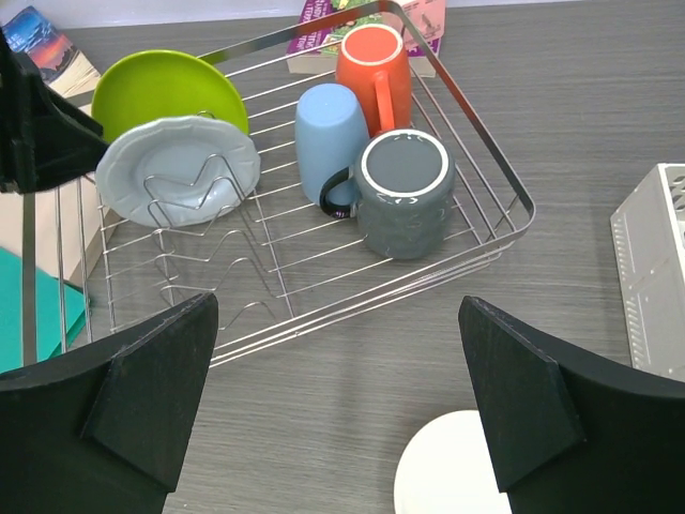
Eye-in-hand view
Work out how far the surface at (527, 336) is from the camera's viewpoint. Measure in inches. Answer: Its depth is about 4.0 inches.
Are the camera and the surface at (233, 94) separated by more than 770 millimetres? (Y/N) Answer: N
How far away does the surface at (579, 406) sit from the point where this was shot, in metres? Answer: Estimated at 0.074 metres.
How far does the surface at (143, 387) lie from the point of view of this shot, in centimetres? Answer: I'd estimate 9.6 centimetres.
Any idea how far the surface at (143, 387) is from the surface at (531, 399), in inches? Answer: 3.5 inches
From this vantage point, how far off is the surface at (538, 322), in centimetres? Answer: Somewhere near 38.4 centimetres.
